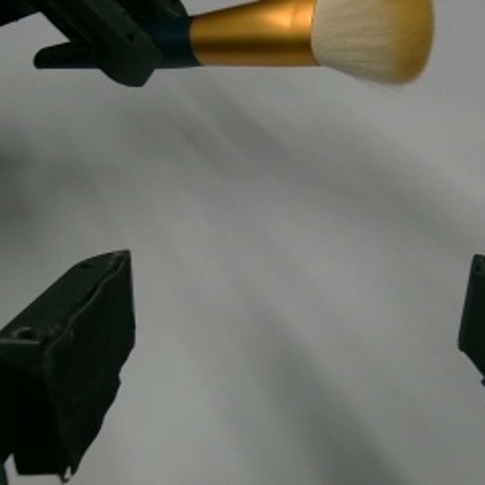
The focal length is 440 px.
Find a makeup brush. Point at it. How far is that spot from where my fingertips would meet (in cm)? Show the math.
Where the fingertips would meet: pixel (288, 268), depth ≈ 11.2 cm
Makeup brush: pixel (366, 37), depth ≈ 12.7 cm
Ahead = object depth − fingertip depth = 12.7 − 11.2 = 1.5 cm
Right of the fingertips ≈ 2.4 cm
Down from the fingertips ≈ -6.6 cm
Total distance = √(ahead² + right² + down²) = √(1.5² + 2.4² + (-6.6)²) = 7.2 cm
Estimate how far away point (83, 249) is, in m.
0.241
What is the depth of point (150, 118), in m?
0.305
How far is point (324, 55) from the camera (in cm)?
13.6
